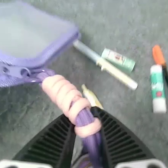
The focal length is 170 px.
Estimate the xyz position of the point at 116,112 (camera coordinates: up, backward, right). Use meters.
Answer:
(-0.046, -0.271, 0.052)

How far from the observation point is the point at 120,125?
105 mm

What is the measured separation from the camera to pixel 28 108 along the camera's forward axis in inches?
10.65

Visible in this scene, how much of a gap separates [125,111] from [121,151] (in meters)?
0.192

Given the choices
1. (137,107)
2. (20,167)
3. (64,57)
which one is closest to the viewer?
(20,167)

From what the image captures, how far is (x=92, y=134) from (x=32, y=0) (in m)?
0.342

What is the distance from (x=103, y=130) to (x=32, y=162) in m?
0.042

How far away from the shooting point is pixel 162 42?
13.04 inches

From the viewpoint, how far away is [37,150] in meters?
0.086

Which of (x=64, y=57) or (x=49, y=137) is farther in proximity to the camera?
(x=64, y=57)

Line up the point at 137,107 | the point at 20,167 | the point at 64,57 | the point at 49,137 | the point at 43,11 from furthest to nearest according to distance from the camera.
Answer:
the point at 43,11, the point at 64,57, the point at 137,107, the point at 49,137, the point at 20,167

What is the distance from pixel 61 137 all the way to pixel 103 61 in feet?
0.697

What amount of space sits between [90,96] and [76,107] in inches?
6.45

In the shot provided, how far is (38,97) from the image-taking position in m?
0.278

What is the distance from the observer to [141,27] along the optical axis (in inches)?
13.57

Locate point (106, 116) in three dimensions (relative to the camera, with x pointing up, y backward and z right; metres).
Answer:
(-0.022, -0.115, 0.015)

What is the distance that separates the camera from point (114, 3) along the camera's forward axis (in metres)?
0.369

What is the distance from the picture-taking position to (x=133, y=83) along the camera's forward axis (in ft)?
0.939

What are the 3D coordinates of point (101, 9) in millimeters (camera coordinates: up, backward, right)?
(156, -360, 37)

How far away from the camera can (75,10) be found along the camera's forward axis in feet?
1.168

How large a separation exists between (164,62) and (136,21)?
11.0 centimetres

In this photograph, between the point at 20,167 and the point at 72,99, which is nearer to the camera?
the point at 20,167

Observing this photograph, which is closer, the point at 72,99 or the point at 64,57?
the point at 72,99
